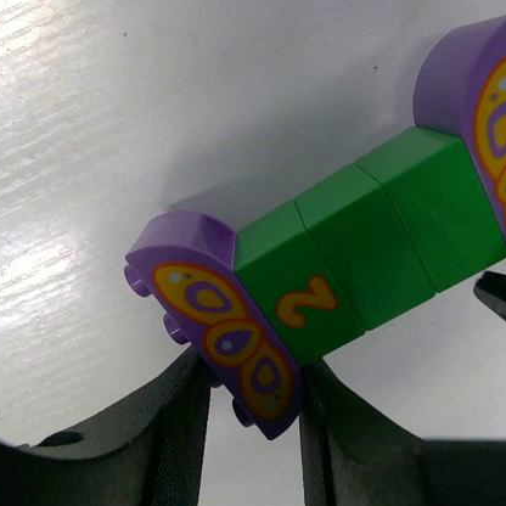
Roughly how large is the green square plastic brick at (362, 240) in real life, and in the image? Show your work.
Physical size ~ 3.9 cm
Endpoints: (326, 180), (405, 311)
Apparent size = sqrt((405 - 326)**2 + (311 - 180)**2) = 153 px
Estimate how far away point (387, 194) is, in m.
0.103
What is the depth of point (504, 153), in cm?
10.1
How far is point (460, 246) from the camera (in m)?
0.108
